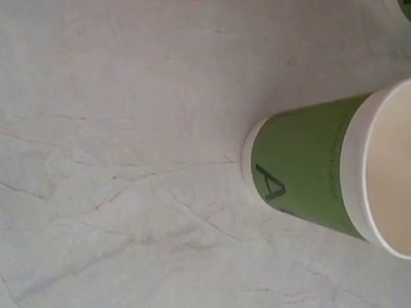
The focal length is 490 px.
Q: What depth would a depth sensor at the camera report for the spot at pixel column 125, row 69? Round it.
A: Roughly 27 centimeters from the viewpoint.
Q: Need the closer of the spot at pixel column 195, row 132 and the spot at pixel column 17, row 181 to the camera.
A: It's the spot at pixel column 17, row 181.
Q: need distance the spot at pixel column 195, row 132 to the spot at pixel column 17, row 181
Round it.
A: I'd say 10 centimeters.
Q: How far away does the spot at pixel column 308, row 76 sit from the point where this was shot? Round it.
A: Approximately 34 centimeters.
Q: Quick one: depth of the spot at pixel column 0, row 220? Round it.
A: Its depth is about 24 centimeters.
Q: Depth comparison between the spot at pixel column 321, row 307 and the spot at pixel column 216, row 193: which is farther?
A: That's the spot at pixel column 321, row 307.
